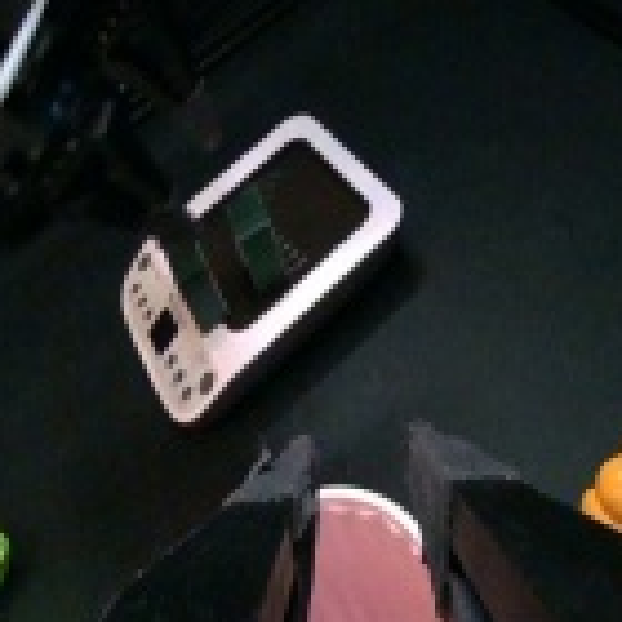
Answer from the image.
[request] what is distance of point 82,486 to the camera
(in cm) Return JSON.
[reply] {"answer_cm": 50.0}
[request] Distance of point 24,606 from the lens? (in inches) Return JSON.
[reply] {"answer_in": 18.1}
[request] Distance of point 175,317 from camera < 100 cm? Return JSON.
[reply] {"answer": true}
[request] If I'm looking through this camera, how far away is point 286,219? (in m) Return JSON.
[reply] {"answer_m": 0.530}
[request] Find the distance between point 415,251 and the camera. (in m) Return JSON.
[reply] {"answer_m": 0.521}
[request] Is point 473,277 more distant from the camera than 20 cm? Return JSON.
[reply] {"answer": true}
